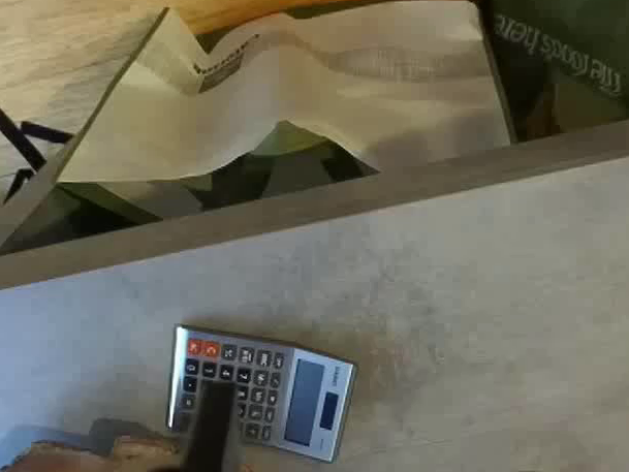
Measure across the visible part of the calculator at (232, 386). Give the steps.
Real size ~ 14.4 cm
Edge pixels: (171, 374), (346, 409)
Size in the image = sqrt((346 - 171)**2 + (409 - 374)**2) = 178 px
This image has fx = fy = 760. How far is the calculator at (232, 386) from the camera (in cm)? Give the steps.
Depth = focal length * real size / size in the image = 760 * 14.4 / 178 = 61.5 cm
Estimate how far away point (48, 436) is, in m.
0.661
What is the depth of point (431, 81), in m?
1.012
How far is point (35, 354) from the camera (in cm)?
61.9
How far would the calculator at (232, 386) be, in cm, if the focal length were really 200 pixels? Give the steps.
Depth = focal length * real size / size in the image = 200 * 14.4 / 178 = 16.2 cm
